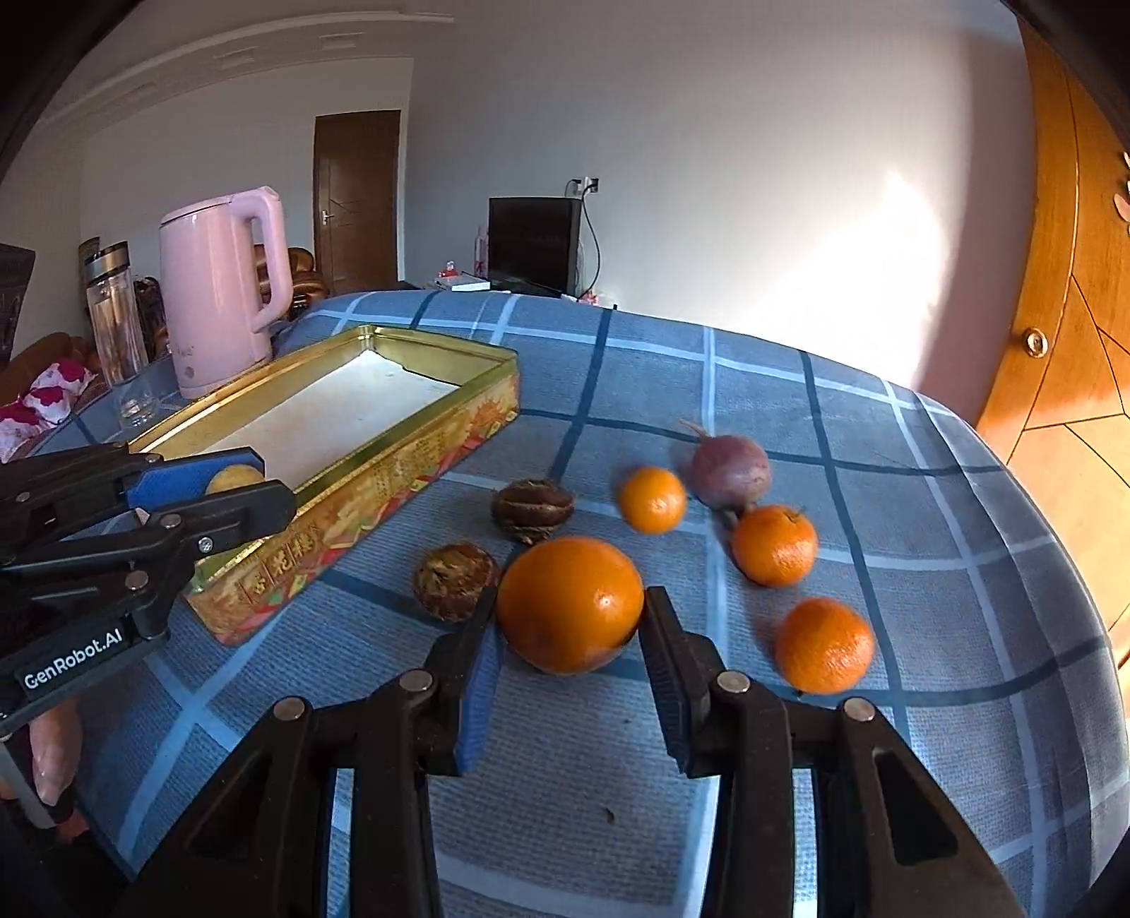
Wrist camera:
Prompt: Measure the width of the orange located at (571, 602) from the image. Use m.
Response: 0.036 m

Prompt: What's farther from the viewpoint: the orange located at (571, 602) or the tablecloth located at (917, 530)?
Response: the tablecloth

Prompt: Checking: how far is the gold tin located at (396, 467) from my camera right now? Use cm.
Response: 23.4 cm

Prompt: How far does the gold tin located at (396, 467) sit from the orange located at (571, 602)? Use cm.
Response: 17.4 cm

